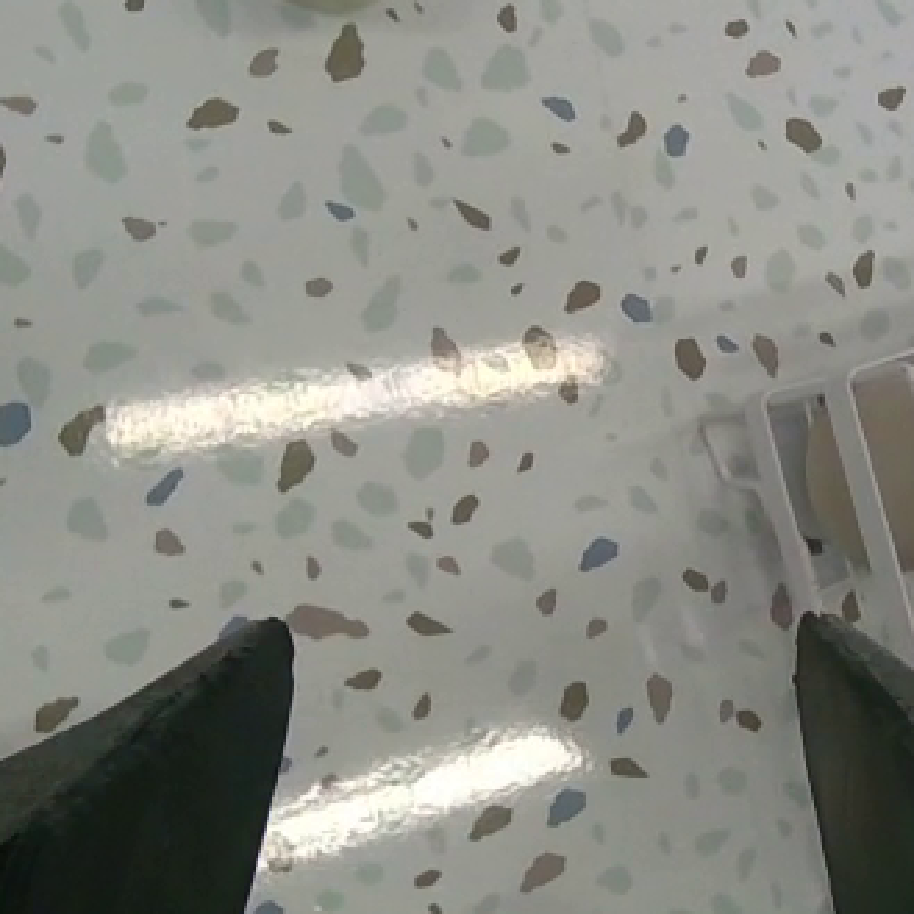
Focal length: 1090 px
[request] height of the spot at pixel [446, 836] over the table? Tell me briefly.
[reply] Measured up from the table, the spot at pixel [446, 836] is at 0.0 cm.
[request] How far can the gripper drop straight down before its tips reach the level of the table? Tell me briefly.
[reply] The fingertips are 27.5 cm off the table.
